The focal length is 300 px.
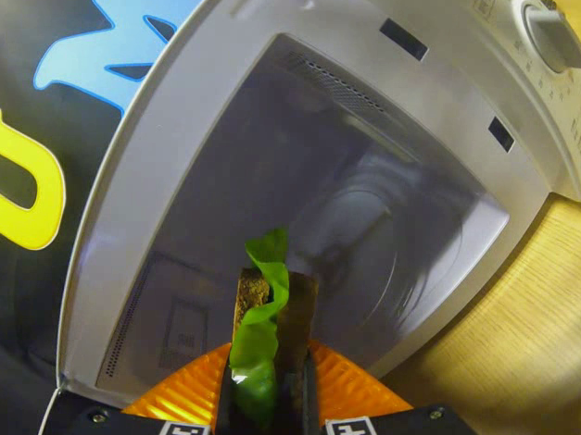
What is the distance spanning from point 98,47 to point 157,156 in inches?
20.62

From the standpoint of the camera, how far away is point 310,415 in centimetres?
7.2

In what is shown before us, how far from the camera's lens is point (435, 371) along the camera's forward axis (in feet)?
0.592

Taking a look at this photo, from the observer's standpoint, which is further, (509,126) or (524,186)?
(524,186)

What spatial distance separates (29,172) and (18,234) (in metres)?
0.170

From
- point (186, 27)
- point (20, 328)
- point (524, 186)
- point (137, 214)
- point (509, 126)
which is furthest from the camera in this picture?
point (20, 328)

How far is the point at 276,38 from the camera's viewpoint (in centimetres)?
9.5

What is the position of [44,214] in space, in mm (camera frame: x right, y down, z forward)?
(-497, -12, 466)

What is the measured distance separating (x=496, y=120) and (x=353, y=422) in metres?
0.167

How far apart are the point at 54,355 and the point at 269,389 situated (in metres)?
0.882

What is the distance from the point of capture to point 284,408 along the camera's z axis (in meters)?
0.091

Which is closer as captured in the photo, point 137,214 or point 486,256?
point 137,214

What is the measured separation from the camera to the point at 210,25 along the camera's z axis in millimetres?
83

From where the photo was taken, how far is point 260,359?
10.3cm

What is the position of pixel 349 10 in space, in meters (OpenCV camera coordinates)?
(0.026, -0.095, 0.093)

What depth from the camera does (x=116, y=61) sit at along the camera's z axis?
400mm

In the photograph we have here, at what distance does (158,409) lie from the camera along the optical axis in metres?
0.070
